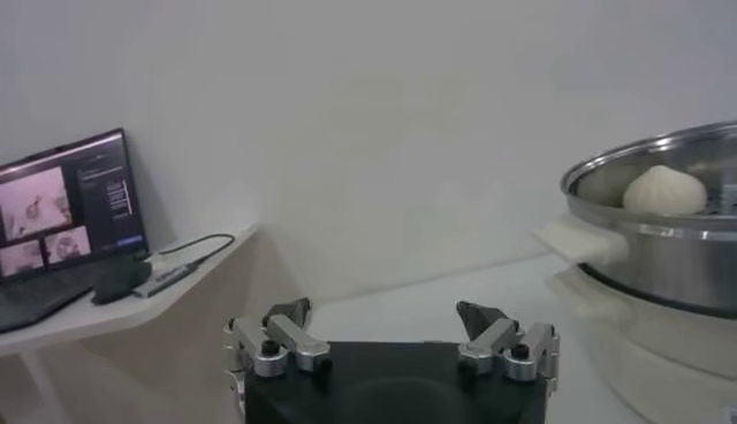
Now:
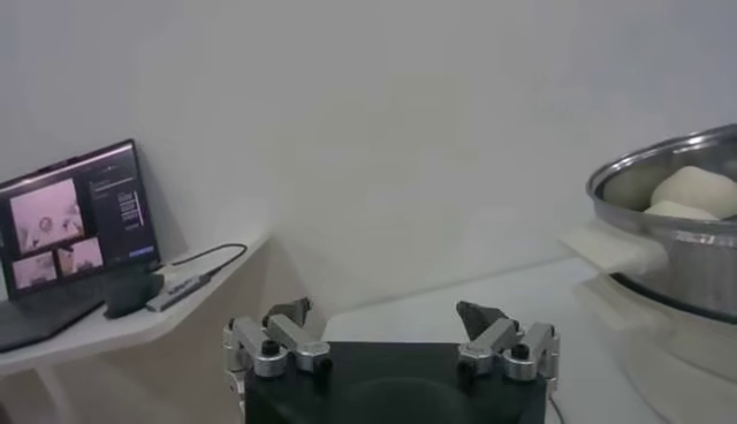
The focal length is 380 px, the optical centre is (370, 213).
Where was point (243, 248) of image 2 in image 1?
[231, 238]
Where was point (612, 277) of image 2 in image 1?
[580, 268]
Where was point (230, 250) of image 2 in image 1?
[218, 240]
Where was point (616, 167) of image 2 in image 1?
[590, 166]
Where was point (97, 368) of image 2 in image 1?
[83, 356]
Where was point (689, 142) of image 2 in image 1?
[657, 143]
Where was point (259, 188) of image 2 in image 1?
[248, 180]
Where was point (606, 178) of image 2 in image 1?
[580, 175]
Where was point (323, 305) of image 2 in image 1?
[309, 297]
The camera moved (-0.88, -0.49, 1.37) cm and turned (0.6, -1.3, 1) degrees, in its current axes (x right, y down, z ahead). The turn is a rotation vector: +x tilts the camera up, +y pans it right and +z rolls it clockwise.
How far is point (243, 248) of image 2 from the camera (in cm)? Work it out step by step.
Match in image 1: (231, 238)
Lens distortion: small
Corrected for the turn = (231, 238) rotated by (-0.6, 1.3, -1) degrees = (241, 244)
Shift in y = 244 - 248 = -4 px, too small to triangulate
Estimated depth ~ 61.8 cm
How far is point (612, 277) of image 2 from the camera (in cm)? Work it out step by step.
Match in image 1: (580, 268)
Lens distortion: small
Corrected for the turn = (580, 268) rotated by (-0.6, 1.3, -1) degrees = (593, 269)
Shift in x = 593 - 612 = -19 px
Pixels from centre = 593 - 370 = 223 px
Depth = (focal length * move right - pixels from centre * move ahead) / shift = (380 * (-0.88) - 223 * 1.37) / (-19) = (-334.4 - 305.51) / (-19) = -639.91 / (-19) = 33.7 cm
